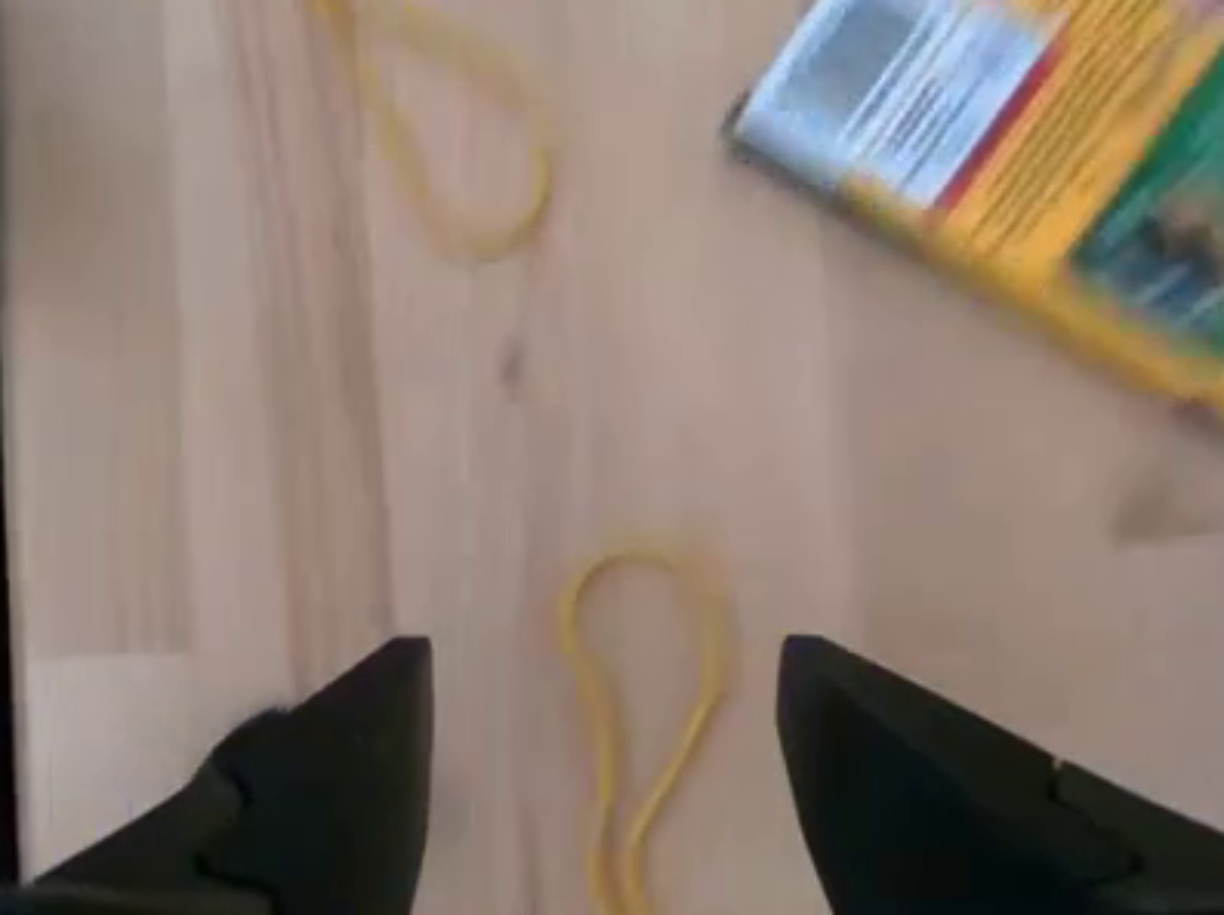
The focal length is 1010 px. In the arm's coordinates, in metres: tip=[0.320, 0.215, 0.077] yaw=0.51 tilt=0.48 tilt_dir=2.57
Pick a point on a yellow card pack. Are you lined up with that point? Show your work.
Yellow card pack: at (1182, 149)
Going straight down, the gripper lands at: (686, 636)
Offset right in the image ≈ 0.088 m
Offset up in the image ≈ 0.088 m
Image right, in the arm's axes = (cos(yaw), sin(yaw)) = (cos(0.51), sin(0.51)) = (0.873, 0.488)
Image up, in the arm's axes = (-sin(yaw), cos(yaw)) = (-0.488, 0.873)
Move = offset right * image right + offset up * image up = 0.088 * (0.873, 0.488) + 0.088 * (-0.488, 0.873) = (0.034, 0.120) m
Target = tip + move = (0.320, 0.215) + (0.034, 0.120) = (0.354, 0.335) m
Length of the move = sqrt(0.034^2 + 0.120^2) = 0.125 m
Lined up (within 0.02 m)? 0.125 >= 0.02, so no
